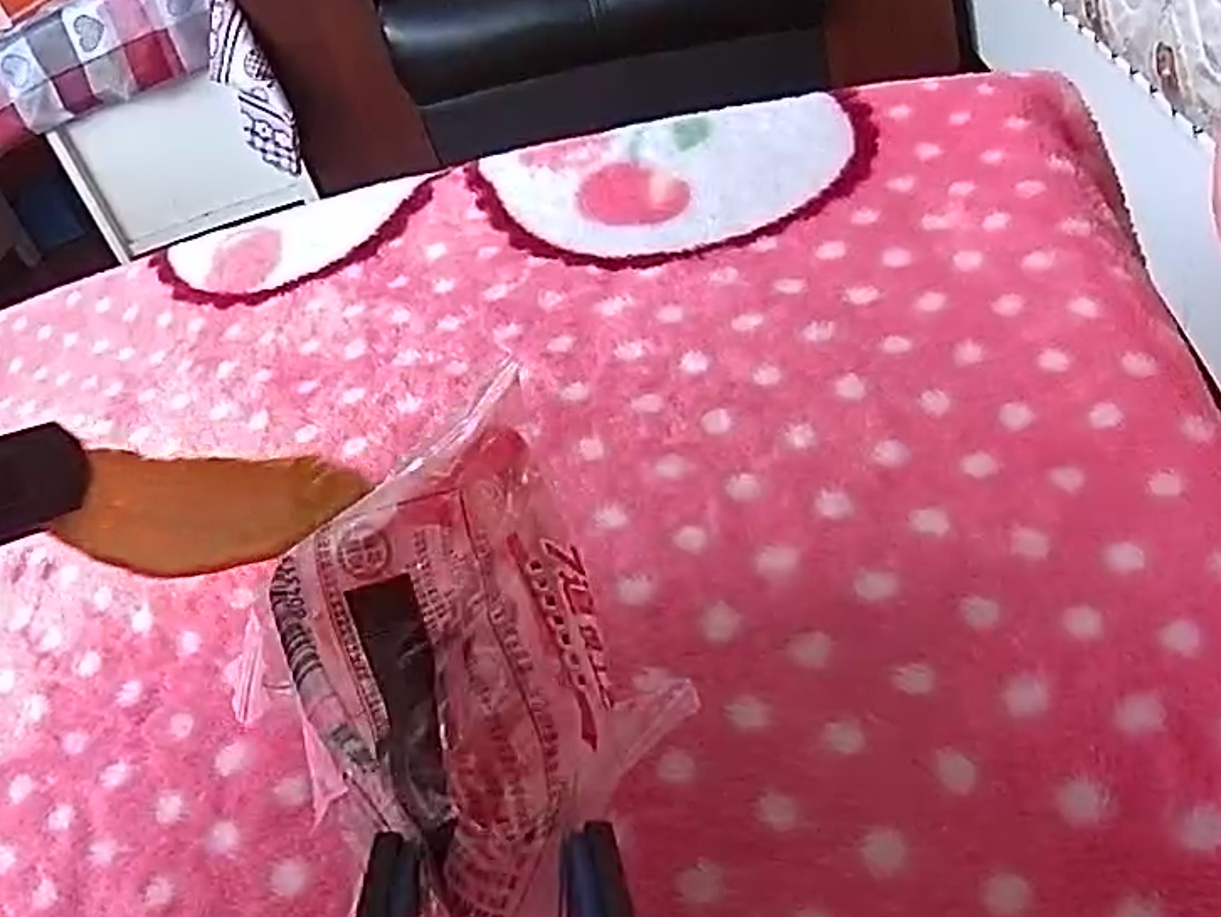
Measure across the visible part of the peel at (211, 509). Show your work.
Actual span ~ 2.4 cm
Edge pixels: (209, 574), (213, 458)
Span in pixels = sqrt((213 - 209)**2 + (574 - 458)**2) = 116 px
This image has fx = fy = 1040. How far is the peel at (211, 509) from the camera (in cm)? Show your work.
Distance = focal length * actual span / span in pixels = 1040 * 2.4 / 116 = 21.5 cm
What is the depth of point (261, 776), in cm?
19.0
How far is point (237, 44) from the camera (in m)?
1.203
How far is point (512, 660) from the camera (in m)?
0.136
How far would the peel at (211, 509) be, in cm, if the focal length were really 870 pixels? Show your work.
Distance = focal length * actual span / span in pixels = 870 * 2.4 / 116 = 18.0 cm
